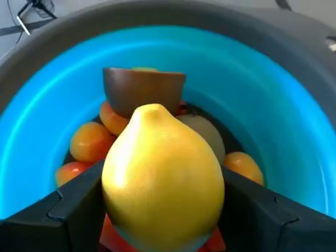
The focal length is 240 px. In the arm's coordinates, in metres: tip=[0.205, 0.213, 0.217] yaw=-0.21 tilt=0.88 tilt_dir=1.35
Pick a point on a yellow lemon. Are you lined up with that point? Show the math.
Yellow lemon: pixel (162, 184)
Spot straight below the gripper: (157, 176)
Gap right in the image ≈ -0.003 m
Gap up in the image ≈ -0.018 m
Image right, in the arm's axes = (cos(yaw), sin(yaw)) = (cos(-0.21), sin(-0.21)) = (0.978, -0.208)
Image up, in the arm's axes = (-sin(yaw), cos(yaw)) = (0.208, 0.978)
Move = gap right × image right + gap up × image up = -0.003 × (0.978, -0.208) + (-0.018) × (0.208, 0.978) = (-0.007, -0.017) m
New position = tip + move = (0.205, 0.213) + (-0.007, -0.017) = (0.198, 0.196) m
Length of the move = √((-0.007)² + (-0.017)²) = 0.018 m
Lined up (within 0.02 m)? 0.018 < 0.02, so yes
